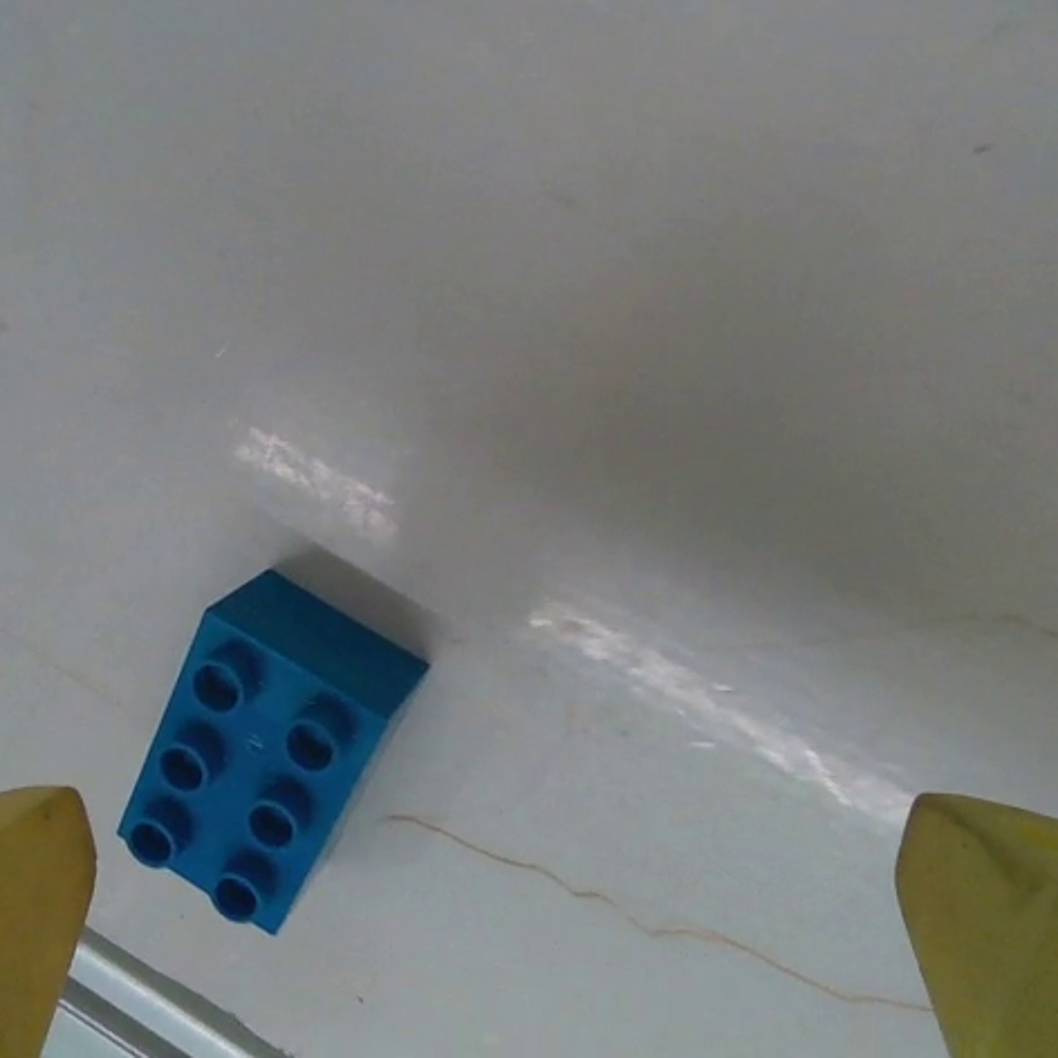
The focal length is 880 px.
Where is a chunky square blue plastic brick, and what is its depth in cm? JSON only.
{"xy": [288, 700], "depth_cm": 12.9}
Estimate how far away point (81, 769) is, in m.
0.170
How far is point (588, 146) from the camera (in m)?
0.116
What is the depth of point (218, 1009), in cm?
17.8
